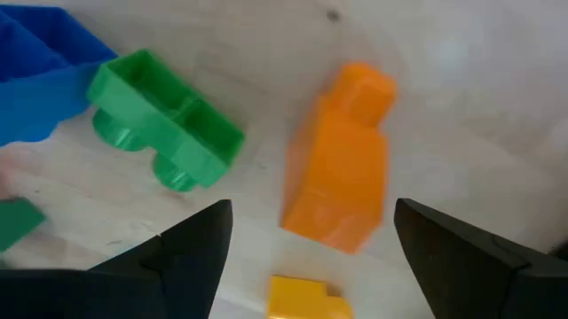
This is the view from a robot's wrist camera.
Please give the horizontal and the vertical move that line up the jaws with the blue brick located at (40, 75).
Shift 0.100m left and 0.049m up.
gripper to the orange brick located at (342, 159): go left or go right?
I'm going with right.
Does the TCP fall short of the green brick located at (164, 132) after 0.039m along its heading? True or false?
false
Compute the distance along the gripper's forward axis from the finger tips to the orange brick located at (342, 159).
0.009m.
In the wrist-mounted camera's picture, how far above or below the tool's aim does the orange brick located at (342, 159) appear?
Roughly 0.017m up.
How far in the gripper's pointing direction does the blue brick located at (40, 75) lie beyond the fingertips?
About 0.012m.
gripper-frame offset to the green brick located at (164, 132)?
Move the gripper 0.062m left, 0.025m up and 0.023m forward.
